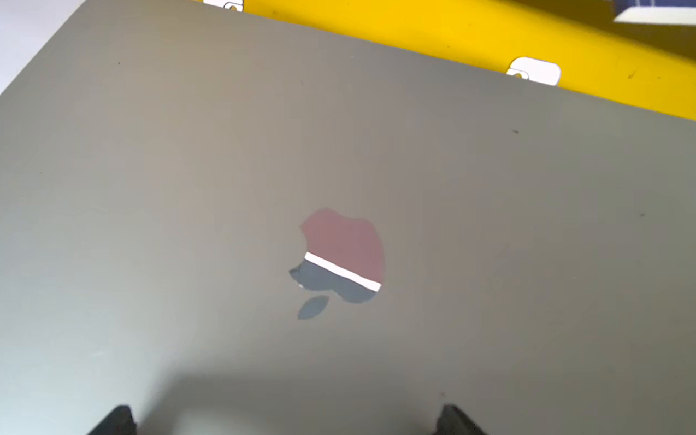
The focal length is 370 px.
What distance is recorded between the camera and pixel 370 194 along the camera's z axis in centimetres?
13.3

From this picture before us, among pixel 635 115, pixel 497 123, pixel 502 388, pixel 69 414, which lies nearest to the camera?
pixel 69 414

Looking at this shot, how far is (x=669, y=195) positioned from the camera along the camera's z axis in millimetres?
159

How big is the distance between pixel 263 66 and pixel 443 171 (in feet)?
0.275

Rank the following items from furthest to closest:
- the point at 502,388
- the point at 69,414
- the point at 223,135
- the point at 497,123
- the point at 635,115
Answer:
the point at 635,115 → the point at 497,123 → the point at 223,135 → the point at 502,388 → the point at 69,414

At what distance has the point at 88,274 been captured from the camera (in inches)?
4.00

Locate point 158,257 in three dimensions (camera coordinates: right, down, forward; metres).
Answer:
(-0.060, 0.012, 0.108)

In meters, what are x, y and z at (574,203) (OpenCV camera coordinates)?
(0.078, -0.005, 0.148)

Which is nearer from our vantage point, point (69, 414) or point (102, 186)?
point (69, 414)

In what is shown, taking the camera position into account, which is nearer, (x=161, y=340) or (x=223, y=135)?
(x=161, y=340)

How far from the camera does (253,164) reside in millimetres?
130

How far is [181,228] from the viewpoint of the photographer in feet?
0.374

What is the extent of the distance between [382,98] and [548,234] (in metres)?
0.075

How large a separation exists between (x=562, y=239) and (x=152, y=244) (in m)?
0.137

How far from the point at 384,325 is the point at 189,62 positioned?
0.125m

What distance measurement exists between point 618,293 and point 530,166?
47 mm

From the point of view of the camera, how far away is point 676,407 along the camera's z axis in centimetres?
12.1

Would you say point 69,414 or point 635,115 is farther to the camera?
point 635,115

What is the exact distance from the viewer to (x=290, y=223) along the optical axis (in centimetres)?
12.2

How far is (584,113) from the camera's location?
17.3 cm

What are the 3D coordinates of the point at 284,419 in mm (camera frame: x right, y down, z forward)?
(-17, 50, 96)

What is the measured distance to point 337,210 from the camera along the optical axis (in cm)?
12.8

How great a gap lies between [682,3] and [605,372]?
0.153m
